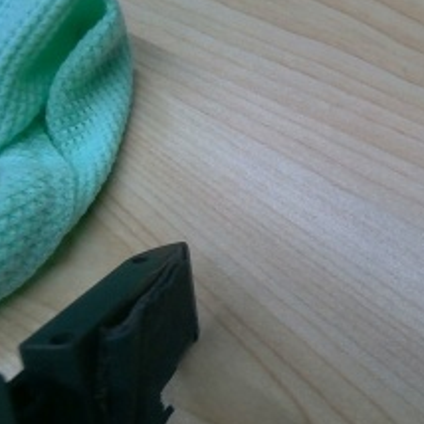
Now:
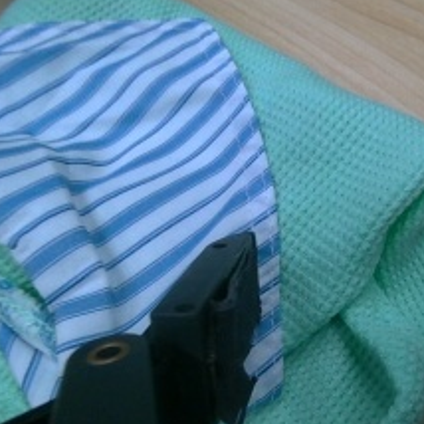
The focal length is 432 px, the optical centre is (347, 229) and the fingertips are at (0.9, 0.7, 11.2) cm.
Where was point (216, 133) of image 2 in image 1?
out of view
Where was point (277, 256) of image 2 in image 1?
out of view
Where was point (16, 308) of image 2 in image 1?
out of view
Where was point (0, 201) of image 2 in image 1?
out of view
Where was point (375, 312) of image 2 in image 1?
[32, 157]
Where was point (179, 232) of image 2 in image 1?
out of view
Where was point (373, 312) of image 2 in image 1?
[29, 157]
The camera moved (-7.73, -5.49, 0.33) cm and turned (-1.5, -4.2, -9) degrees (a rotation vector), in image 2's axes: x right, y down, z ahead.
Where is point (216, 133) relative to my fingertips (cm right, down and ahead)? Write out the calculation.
Same point in image 1: out of view, so can't triangulate
Depth by eye ≈ 10.7 cm
Right of the camera = (x - centre x) × depth / focal length = (216 - 347) × 10.7 / 432 = -3.2 cm
Down from the camera = (y - centre y) × depth / focal length = (133 - 229) × 10.7 / 432 = -2.4 cm
From the fingertips = (right, down, depth) - fingertips = (-3.2, -2.4, 10.7) - (0.9, 0.7, 11.2) = (-4.1, -3.1, -0.5) cm
Between the fingers? no
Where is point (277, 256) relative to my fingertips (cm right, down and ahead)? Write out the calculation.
Same point in image 1: out of view, so can't triangulate
Depth by eye ≈ 10.1 cm
Right of the camera = (x - centre x) × depth / focal length = (277 - 347) × 10.1 / 432 = -1.6 cm
Down from the camera = (y - centre y) × depth / focal length = (256 - 229) × 10.1 / 432 = 0.6 cm
From the fingertips = (right, down, depth) - fingertips = (-1.6, 0.6, 10.1) - (0.9, 0.7, 11.2) = (-2.5, -0.1, -1.1) cm
Between the fingers? maybe
